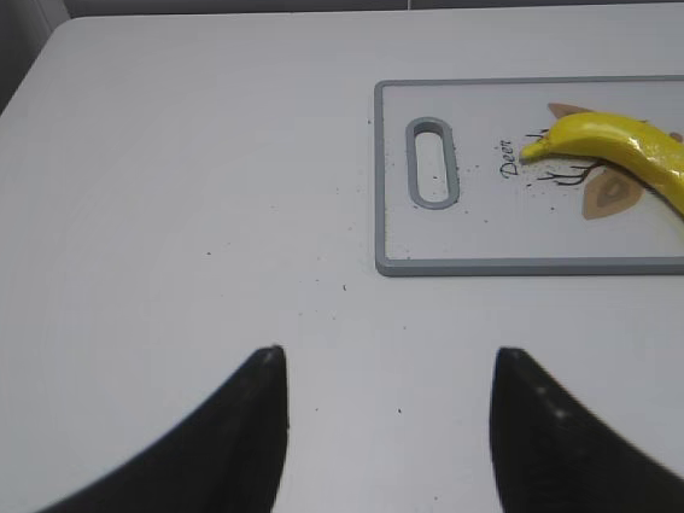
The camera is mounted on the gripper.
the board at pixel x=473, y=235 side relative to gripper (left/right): Right.
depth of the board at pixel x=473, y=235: 0.440 m.
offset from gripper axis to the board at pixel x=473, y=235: Right 0.067 m, down 0.083 m.
